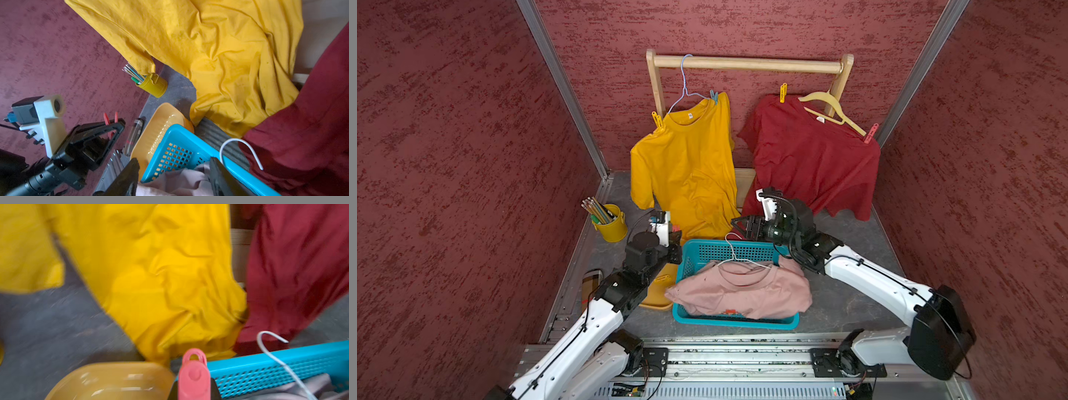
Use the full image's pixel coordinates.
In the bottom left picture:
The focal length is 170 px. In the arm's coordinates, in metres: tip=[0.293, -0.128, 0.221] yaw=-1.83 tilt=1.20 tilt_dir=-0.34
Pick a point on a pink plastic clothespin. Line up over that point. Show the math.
Pink plastic clothespin: pixel (193, 393)
Going straight down, the gripper lands at: (193, 388)
Gap right in the picture ≈ -0.007 m
Gap up in the picture ≈ -0.010 m
Picture right, in the arm's axes = (cos(yaw), sin(yaw)) = (cos(-1.83), sin(-1.83)) = (-0.256, -0.967)
Picture up, in the arm's axes = (-sin(yaw), cos(yaw)) = (0.967, -0.256)
Move = gap right × picture right + gap up × picture up = -0.007 × (-0.256, -0.967) + (-0.010) × (0.967, -0.256) = (-0.008, 0.009) m
Target = tip + move = (0.293, -0.128) + (-0.008, 0.009) = (0.285, -0.119) m
Length of the move = √((-0.008)² + 0.009²) = 0.012 m
Lined up already (within 0.02 m)? 0.012 < 0.02, so yes
